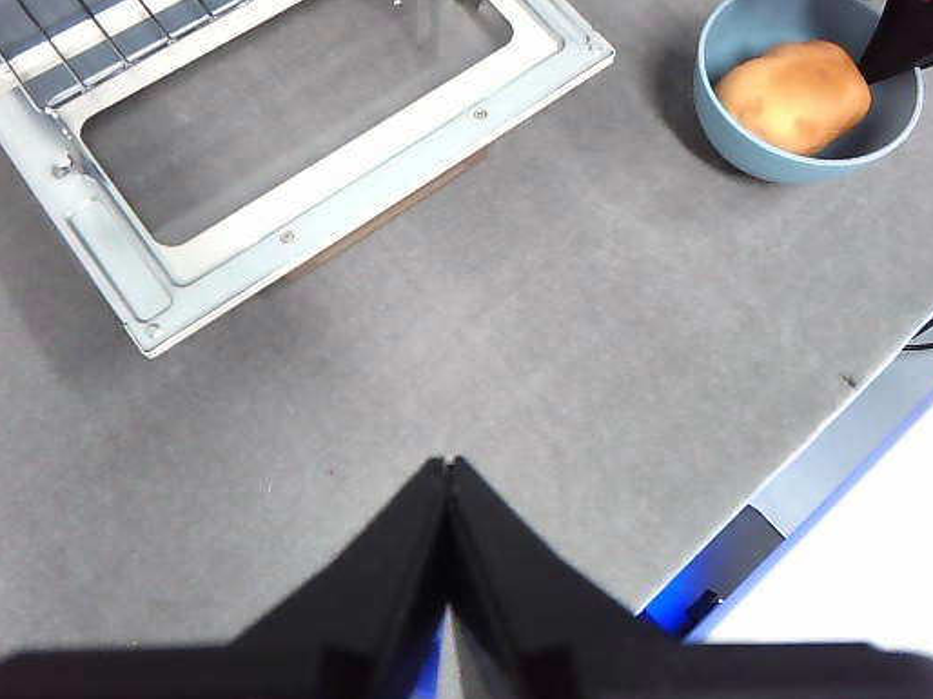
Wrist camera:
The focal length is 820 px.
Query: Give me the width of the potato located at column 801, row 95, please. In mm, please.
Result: 64 mm.
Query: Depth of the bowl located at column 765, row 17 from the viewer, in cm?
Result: 47.5 cm.
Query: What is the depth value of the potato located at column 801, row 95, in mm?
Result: 446 mm.
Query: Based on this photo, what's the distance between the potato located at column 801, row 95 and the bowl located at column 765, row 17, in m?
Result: 0.060 m.
